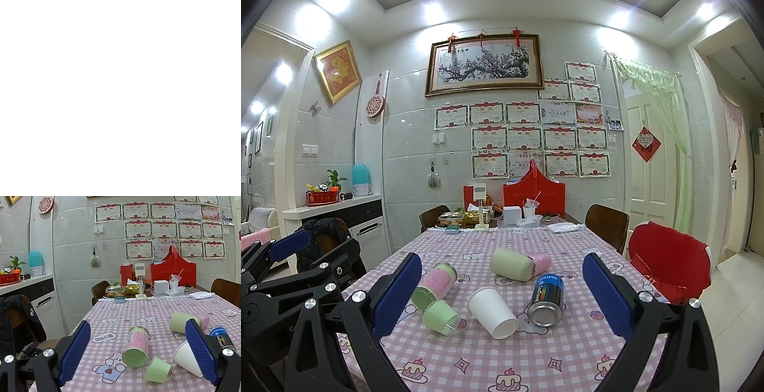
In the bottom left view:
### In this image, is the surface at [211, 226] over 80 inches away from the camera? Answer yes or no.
No.

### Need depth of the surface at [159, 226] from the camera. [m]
The camera is 1.351 meters from the surface at [159, 226].

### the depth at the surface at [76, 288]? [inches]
The depth is 63.5 inches.

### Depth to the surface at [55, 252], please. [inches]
I'd estimate 60.8 inches.

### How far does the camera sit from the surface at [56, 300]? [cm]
About 164.7 centimeters from the camera.

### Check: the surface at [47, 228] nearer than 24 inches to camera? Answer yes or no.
No.

